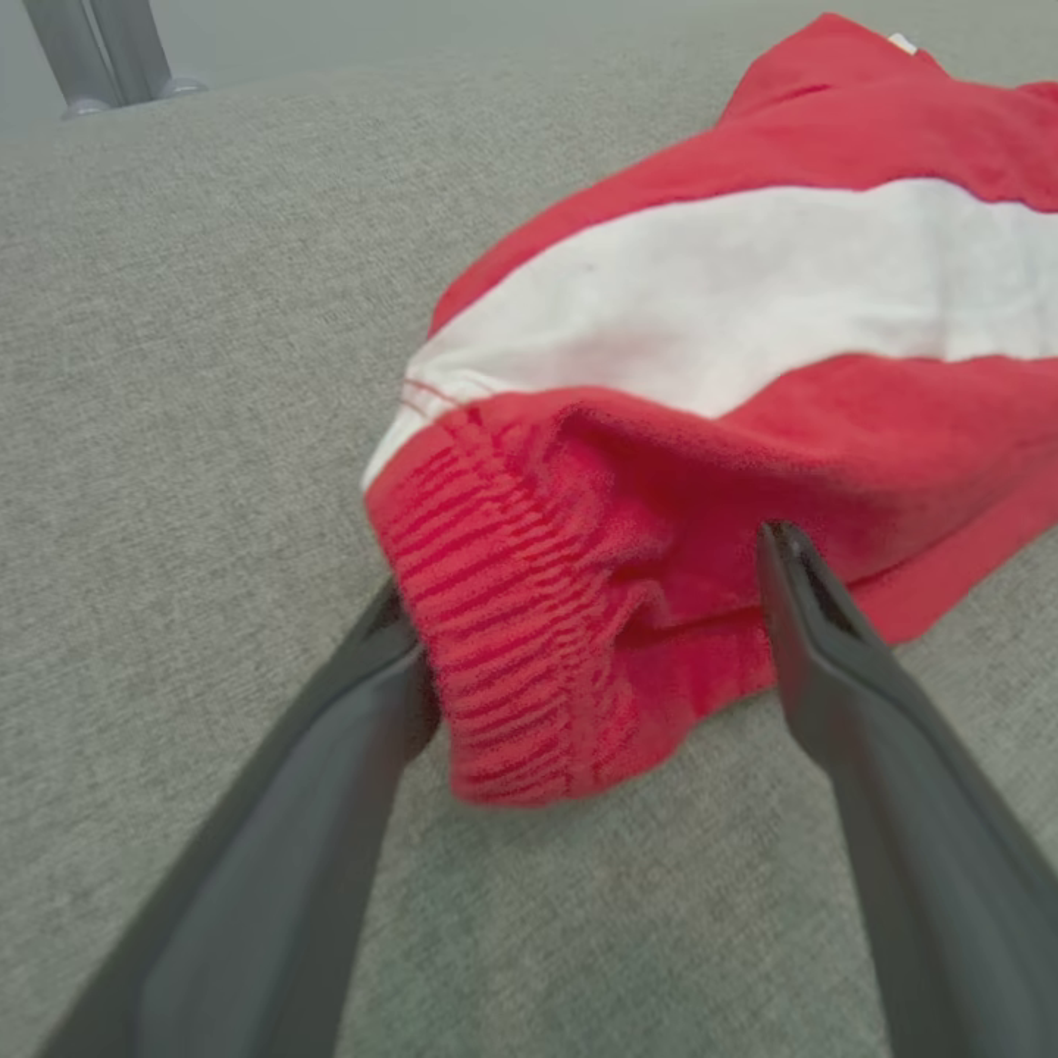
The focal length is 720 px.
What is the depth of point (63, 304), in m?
0.179
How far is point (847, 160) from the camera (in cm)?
13.1
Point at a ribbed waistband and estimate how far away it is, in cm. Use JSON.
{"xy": [506, 648], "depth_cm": 8.7}
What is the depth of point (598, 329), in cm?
10.3
